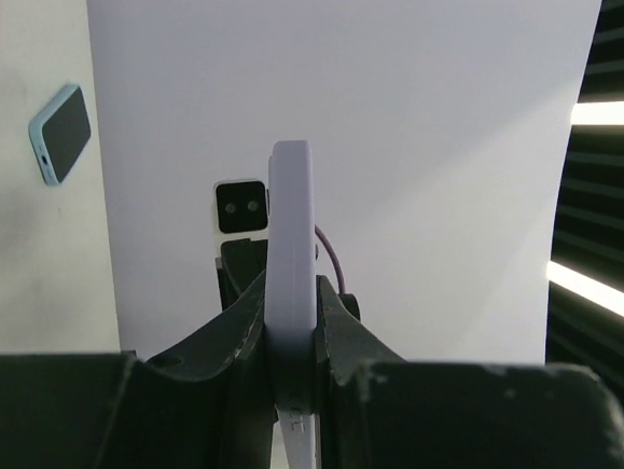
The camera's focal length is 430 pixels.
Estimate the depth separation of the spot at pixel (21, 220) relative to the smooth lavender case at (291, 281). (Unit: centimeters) About 30.4cm further away.
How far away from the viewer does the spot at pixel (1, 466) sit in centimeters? The spot at pixel (1, 466) sits about 3.0cm away.
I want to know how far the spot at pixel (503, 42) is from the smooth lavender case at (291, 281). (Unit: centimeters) I'd say 88.5cm.
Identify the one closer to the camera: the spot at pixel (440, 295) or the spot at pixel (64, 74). I'd say the spot at pixel (64, 74).
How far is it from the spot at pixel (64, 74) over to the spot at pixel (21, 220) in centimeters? Around 22.0cm, point to point.
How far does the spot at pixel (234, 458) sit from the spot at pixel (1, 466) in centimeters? Looks like 4.4cm.
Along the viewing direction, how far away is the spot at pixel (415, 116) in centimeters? Depth: 81.1cm.
